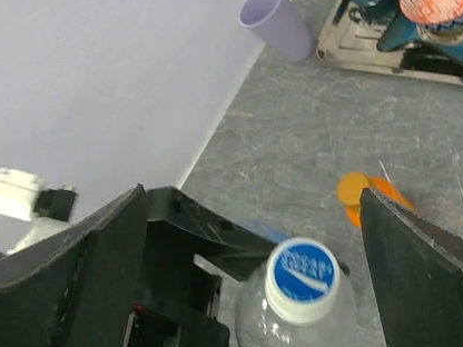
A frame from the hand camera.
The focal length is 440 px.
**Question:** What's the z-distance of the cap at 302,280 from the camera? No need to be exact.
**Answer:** 17 centimeters

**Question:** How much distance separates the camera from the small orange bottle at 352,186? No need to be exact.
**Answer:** 47 centimeters

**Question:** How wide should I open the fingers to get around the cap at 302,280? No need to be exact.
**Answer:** 3 centimeters

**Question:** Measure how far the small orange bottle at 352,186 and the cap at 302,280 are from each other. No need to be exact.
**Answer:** 30 centimeters

